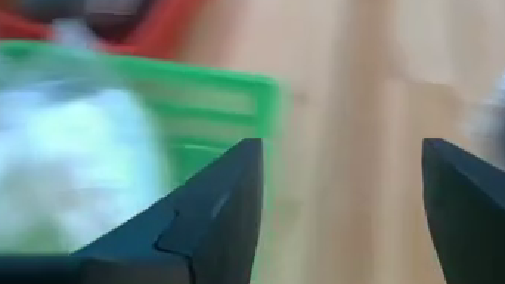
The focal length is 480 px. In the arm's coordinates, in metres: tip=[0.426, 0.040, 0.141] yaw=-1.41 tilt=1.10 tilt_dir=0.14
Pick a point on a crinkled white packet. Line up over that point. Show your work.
Crinkled white packet: pixel (52, 147)
Where the gripper would land: below the picture
Offset right in the picture ≈ -0.108 m
Offset up in the picture ≈ 0.047 m
Picture right, in the arm's axes = (cos(yaw), sin(yaw)) = (cos(-1.41), sin(-1.41)) = (0.160, -0.987)
Picture up, in the arm's axes = (-sin(yaw), cos(yaw)) = (0.987, 0.160)
Move = offset right × picture right + offset up × picture up = -0.108 × (0.160, -0.987) + 0.047 × (0.987, 0.160) = (0.029, 0.114) m
Goal = tip + move = (0.426, 0.040) + (0.029, 0.114) = (0.455, 0.154) m
Length of the move = √(0.029² + 0.114²) = 0.118 m
Lined up to begin with (within 0.02 m)? 0.118 ≥ 0.02, so no
